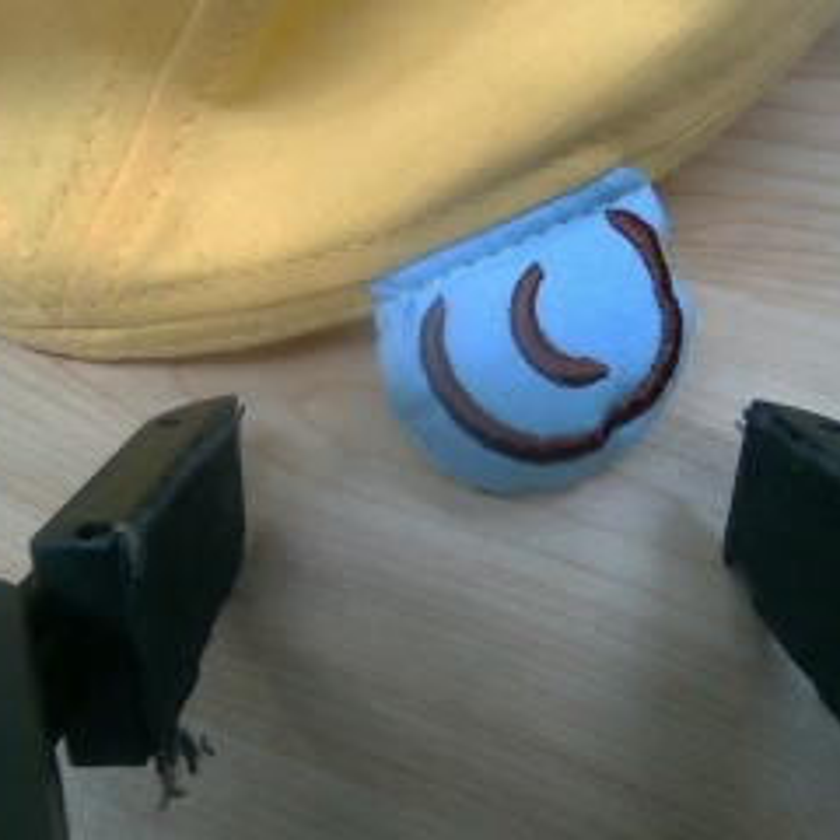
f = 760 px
Which direction, left or right from the camera's perspective, does the yellow hat travel if someone pushes it directly toward the pale blue ear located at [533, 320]? Format: JSON

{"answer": "right"}

If the pale blue ear is dragged toward the yellow hat, which side of the pale blue ear leads, right or left? Format: JSON

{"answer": "left"}

Treated as a south-up map, would the pale blue ear lie to the north of the yellow hat? Format: JSON

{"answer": "yes"}

